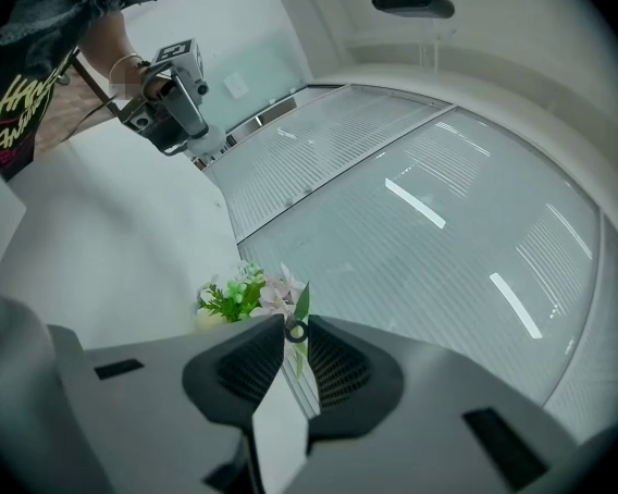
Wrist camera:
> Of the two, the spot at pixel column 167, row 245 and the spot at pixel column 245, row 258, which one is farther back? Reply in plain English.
Of the spot at pixel column 167, row 245 and the spot at pixel column 245, row 258, the more remote from the camera is the spot at pixel column 245, row 258.
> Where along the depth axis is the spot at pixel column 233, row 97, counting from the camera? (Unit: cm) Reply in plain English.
Measured from the camera, the spot at pixel column 233, row 97 is 145.5cm away.
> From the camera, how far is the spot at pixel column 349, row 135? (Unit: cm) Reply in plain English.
The z-distance from the camera to the spot at pixel column 349, row 135 is 78.4cm.
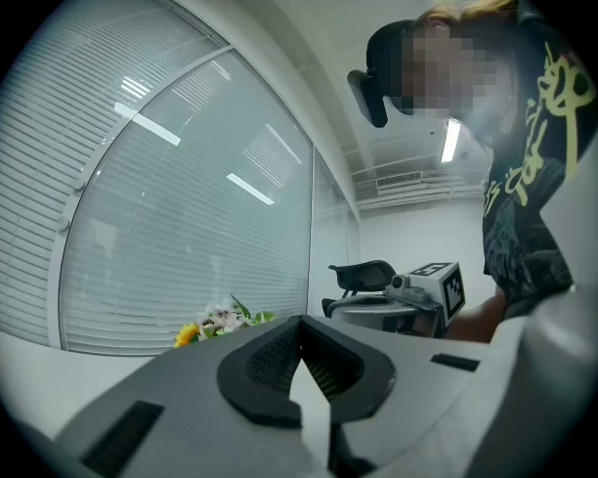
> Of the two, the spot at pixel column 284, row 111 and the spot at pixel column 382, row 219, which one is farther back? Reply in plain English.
Of the spot at pixel column 284, row 111 and the spot at pixel column 382, row 219, the more remote from the camera is the spot at pixel column 382, row 219.
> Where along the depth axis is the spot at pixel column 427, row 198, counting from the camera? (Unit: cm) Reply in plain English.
Measured from the camera, the spot at pixel column 427, row 198 is 231.8cm away.
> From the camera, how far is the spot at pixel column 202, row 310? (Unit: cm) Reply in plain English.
The z-distance from the camera to the spot at pixel column 202, row 310 is 39.5cm.
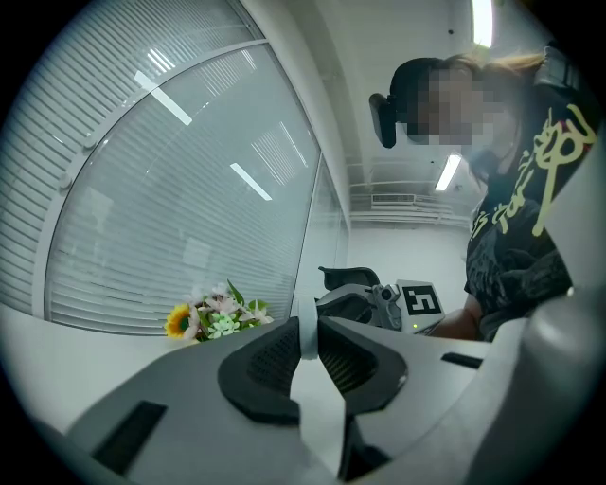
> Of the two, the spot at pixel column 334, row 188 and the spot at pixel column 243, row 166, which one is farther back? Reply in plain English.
Of the spot at pixel column 334, row 188 and the spot at pixel column 243, row 166, the more remote from the camera is the spot at pixel column 334, row 188.
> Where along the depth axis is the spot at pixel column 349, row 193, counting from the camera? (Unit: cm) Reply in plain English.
Measured from the camera, the spot at pixel column 349, row 193 is 305.4cm away.
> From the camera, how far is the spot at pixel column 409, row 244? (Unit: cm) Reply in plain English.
The z-distance from the camera to the spot at pixel column 409, row 244 is 275.5cm.
